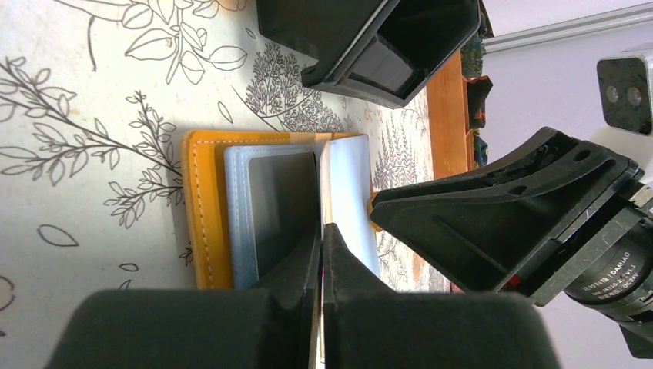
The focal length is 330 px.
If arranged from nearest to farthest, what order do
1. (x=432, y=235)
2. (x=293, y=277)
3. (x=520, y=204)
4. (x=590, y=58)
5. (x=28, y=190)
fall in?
1. (x=28, y=190)
2. (x=293, y=277)
3. (x=520, y=204)
4. (x=432, y=235)
5. (x=590, y=58)

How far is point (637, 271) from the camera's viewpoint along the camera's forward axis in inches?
6.81

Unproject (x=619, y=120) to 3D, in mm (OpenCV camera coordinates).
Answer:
(168, -39, 188)

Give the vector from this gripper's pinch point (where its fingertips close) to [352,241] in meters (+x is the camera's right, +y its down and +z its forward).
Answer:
(0.016, 0.012, 0.043)

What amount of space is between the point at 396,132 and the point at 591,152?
0.180 m

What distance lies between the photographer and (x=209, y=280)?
0.097 m

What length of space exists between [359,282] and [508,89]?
808 mm

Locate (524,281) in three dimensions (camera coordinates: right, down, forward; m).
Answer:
(0.110, 0.053, 0.185)

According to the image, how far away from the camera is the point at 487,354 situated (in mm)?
30

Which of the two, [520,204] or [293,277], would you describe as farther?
[520,204]

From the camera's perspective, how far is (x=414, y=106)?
0.401 meters

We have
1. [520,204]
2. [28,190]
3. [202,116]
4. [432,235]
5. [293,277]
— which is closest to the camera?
[28,190]

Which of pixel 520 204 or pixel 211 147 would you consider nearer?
pixel 211 147

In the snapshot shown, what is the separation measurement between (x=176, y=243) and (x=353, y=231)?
0.372ft

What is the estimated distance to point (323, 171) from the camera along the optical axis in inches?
6.15

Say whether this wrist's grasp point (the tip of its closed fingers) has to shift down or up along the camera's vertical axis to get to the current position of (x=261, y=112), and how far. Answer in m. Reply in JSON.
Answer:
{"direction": "up", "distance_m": 0.049}

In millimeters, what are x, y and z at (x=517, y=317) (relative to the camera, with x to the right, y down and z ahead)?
(19, 13, 32)

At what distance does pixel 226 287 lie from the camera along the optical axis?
10.4cm

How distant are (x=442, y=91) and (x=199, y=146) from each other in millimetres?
441

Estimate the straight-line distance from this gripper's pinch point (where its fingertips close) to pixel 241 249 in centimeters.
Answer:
4.9

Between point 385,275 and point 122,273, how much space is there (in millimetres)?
220

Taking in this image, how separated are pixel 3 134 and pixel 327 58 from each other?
0.086 meters

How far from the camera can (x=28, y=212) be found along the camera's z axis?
0.065 m

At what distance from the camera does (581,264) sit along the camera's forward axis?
0.166m

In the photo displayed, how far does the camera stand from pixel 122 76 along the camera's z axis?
0.083m

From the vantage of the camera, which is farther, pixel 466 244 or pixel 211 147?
pixel 466 244

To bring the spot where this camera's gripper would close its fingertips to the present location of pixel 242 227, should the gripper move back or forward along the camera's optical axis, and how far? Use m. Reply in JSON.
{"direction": "back", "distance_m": 0.041}
